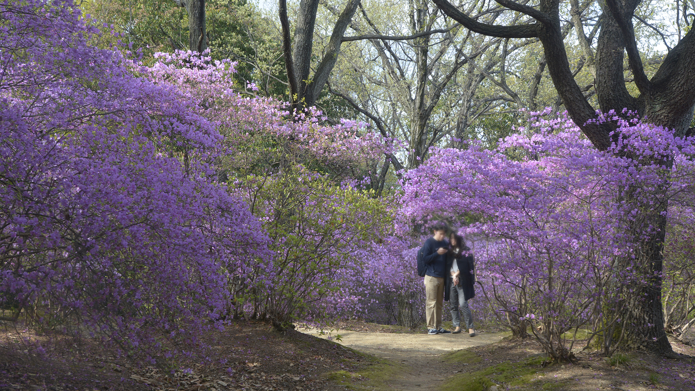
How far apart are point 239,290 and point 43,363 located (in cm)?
238

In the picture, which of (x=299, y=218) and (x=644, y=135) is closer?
(x=644, y=135)

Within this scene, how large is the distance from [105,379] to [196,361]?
121 centimetres

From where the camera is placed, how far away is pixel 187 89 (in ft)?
21.0

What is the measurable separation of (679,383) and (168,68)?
6735mm

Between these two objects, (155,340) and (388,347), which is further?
(388,347)

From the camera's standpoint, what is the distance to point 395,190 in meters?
11.1

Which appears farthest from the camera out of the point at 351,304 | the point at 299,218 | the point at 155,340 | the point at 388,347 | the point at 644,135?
the point at 351,304

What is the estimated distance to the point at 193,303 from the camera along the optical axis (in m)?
3.59

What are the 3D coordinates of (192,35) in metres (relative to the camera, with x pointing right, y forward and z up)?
(-2.90, 9.16, 2.98)

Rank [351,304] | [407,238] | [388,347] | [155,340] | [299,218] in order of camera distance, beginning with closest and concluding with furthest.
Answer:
[155,340] → [299,218] → [388,347] → [351,304] → [407,238]

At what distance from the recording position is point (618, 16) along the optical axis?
6000 mm

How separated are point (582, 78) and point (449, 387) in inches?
586

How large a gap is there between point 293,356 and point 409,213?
2.59 m

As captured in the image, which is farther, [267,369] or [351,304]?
[351,304]

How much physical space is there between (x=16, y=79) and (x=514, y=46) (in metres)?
16.8

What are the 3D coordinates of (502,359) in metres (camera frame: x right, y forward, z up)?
(2.03, 6.39, -2.14)

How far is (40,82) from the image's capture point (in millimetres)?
3240

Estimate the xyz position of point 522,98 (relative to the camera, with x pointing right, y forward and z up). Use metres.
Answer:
(7.52, 21.11, 4.17)

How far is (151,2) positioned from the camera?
18812 mm

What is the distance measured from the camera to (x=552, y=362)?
16.9 ft

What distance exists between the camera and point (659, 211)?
5.22 metres

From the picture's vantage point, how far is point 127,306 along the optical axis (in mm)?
3160
